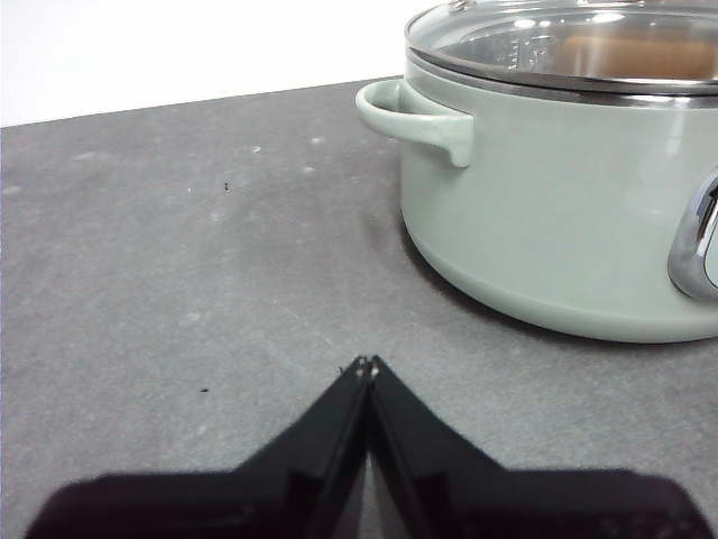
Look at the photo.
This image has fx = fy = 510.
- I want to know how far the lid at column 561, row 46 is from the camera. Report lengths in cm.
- 36.5 centimetres
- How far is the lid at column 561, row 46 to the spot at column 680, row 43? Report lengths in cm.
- 7.6 centimetres
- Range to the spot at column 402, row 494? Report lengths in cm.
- 8.2 centimetres
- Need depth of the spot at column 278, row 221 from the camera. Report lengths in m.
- 0.418 metres
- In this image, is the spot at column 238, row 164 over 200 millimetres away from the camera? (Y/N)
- Y
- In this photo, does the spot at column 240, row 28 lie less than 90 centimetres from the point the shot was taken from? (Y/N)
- Y
